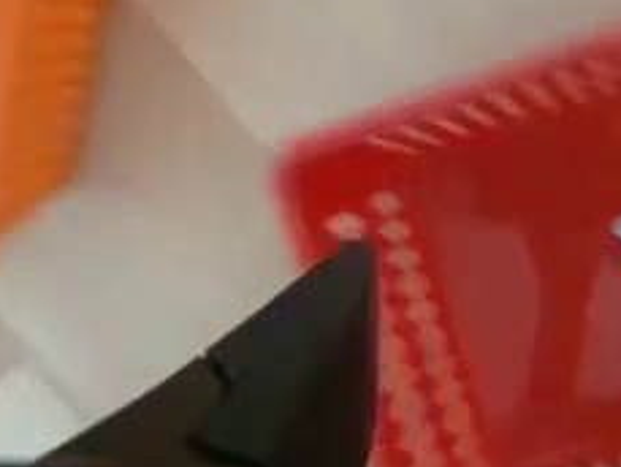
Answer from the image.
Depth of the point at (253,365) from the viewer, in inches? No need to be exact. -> 3
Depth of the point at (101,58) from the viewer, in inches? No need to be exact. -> 10
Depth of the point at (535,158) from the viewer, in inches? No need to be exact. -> 8
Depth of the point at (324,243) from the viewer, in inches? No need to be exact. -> 7
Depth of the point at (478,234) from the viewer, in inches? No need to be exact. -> 9
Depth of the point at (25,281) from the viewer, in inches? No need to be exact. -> 11
